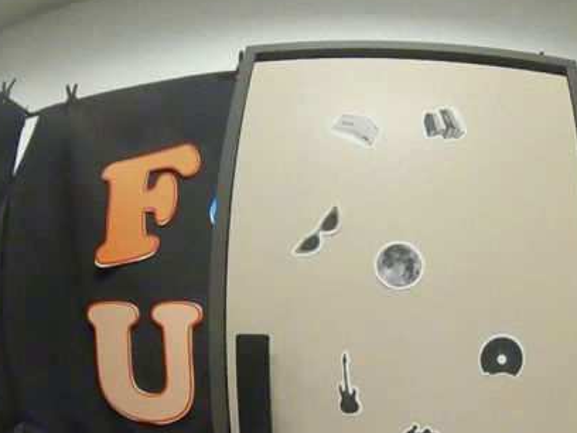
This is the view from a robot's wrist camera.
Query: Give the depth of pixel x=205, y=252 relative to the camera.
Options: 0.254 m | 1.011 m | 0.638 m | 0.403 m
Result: 1.011 m
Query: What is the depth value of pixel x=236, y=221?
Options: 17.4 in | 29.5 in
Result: 17.4 in
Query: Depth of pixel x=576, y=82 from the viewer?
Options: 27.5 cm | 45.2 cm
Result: 45.2 cm
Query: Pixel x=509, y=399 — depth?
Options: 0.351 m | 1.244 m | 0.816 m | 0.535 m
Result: 0.351 m
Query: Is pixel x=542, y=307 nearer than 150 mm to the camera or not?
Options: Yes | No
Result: No
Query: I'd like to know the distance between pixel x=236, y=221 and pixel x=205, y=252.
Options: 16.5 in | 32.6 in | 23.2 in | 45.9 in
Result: 23.2 in
